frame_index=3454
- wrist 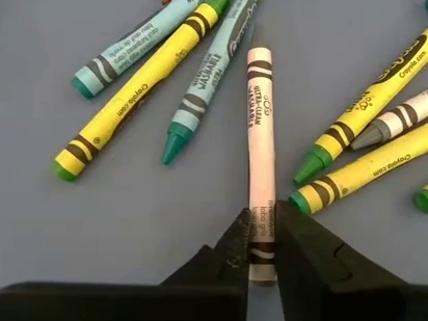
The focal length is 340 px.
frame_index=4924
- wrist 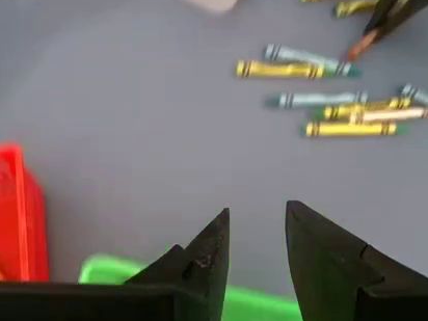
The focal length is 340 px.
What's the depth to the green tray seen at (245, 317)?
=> 9.5 in
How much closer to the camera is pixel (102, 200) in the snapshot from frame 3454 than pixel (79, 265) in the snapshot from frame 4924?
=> 5.9 in
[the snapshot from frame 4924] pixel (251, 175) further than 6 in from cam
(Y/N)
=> Y
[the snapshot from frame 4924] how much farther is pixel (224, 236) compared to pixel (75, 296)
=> 1.9 in
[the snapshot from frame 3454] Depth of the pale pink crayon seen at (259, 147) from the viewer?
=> 3.9 in
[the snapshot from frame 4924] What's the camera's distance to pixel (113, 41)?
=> 12.3 in
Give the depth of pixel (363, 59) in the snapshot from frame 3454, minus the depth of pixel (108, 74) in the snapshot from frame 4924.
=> -7.5 in
